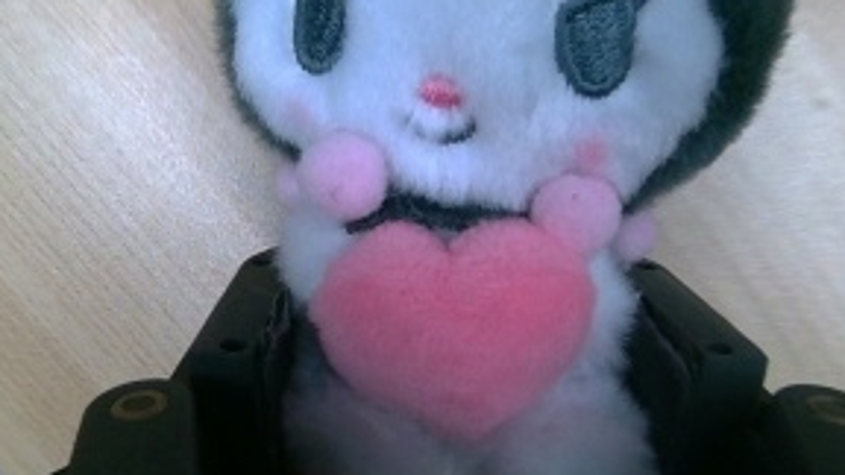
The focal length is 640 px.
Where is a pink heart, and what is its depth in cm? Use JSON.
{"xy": [450, 321], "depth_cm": 6.0}
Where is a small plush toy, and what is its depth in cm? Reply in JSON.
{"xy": [497, 74], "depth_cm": 6.1}
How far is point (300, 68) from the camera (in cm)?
6.7
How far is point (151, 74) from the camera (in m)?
0.12
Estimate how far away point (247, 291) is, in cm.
8.8
